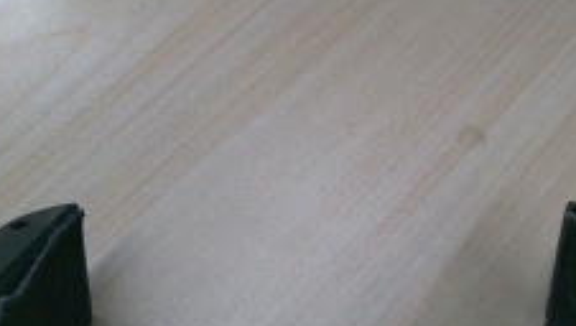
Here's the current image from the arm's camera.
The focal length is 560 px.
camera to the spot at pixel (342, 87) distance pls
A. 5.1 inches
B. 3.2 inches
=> A
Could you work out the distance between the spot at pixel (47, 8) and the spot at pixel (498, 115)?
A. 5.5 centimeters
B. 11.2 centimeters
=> B
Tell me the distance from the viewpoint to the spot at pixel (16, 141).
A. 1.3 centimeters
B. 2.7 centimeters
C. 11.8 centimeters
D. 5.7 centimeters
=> C
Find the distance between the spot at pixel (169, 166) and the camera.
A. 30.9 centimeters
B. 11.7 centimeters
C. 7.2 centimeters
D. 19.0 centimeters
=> B
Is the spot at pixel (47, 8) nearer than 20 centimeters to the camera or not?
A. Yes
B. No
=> A
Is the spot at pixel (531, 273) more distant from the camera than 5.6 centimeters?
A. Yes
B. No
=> A
